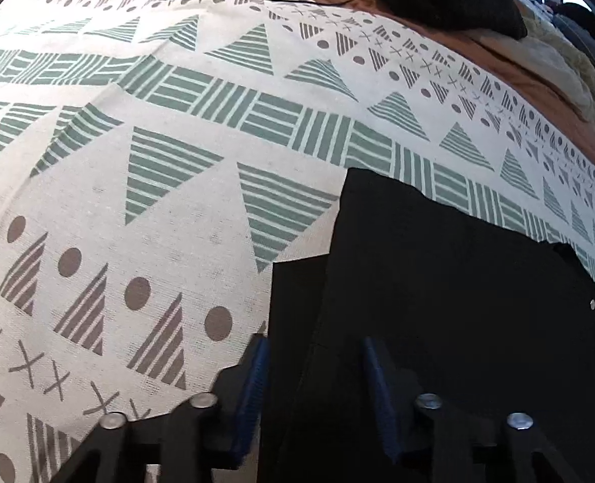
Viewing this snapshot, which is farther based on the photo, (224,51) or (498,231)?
(224,51)

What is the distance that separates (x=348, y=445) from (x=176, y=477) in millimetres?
94

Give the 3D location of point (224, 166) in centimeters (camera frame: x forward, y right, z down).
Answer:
(20.0, -4.9, -5.0)

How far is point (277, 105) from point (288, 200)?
0.098 m

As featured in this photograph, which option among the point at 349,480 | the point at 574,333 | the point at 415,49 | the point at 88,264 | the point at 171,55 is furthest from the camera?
the point at 415,49

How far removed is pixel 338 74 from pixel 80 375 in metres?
0.331

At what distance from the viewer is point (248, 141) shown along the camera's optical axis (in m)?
0.215

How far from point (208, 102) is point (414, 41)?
0.345 metres

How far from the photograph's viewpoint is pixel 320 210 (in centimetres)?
20.3

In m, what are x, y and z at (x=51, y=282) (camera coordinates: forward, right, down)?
(0.128, -0.135, 0.020)

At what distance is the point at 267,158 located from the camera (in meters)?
0.213

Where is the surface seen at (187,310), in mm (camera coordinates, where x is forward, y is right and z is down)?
(150, -57, 35)

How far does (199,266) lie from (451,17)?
1.951ft

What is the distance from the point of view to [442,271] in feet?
0.540

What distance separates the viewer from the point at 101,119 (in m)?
0.184

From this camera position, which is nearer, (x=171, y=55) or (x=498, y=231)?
(x=498, y=231)

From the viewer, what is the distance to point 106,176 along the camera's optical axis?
0.556 feet

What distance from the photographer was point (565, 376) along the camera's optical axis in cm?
15.9

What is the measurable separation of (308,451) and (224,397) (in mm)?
63

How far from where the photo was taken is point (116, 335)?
0.434ft

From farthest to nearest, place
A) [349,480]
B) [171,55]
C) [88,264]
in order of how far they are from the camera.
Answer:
[171,55] > [88,264] > [349,480]

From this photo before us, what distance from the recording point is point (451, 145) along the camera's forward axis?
0.285m

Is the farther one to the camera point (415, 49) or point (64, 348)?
point (415, 49)
